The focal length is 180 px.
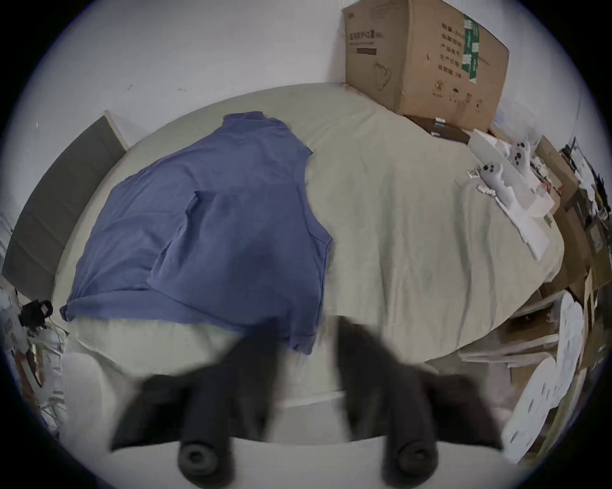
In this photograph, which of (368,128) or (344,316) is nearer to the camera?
(344,316)

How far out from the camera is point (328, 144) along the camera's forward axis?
0.316 meters

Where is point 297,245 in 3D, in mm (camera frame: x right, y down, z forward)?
(-9, 1, 200)

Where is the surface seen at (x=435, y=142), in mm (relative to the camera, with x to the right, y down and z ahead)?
(329, -260, 333)

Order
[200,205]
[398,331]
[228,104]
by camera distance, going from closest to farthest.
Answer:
1. [398,331]
2. [200,205]
3. [228,104]

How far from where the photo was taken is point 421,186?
0.807 feet

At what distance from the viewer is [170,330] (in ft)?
0.526

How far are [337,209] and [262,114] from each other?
403 mm

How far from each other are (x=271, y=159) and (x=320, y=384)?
0.330m

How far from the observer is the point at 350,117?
393 millimetres

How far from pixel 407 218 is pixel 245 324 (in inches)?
9.00

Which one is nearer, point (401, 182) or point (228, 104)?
point (401, 182)

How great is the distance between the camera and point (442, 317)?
0.145 meters

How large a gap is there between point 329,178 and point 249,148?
19.1 cm

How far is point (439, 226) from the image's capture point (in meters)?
0.203

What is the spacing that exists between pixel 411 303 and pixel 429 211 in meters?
0.141

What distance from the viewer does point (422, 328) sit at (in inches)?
5.67

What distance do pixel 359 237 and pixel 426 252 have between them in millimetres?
86

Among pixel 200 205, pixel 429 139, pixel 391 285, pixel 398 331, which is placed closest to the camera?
pixel 398 331

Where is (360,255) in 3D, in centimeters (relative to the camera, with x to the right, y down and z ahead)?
(6.0, 1.2, 19.2)

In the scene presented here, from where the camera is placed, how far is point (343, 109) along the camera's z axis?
43.1 cm

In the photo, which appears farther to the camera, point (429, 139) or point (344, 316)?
point (429, 139)

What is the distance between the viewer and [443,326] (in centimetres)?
14.0
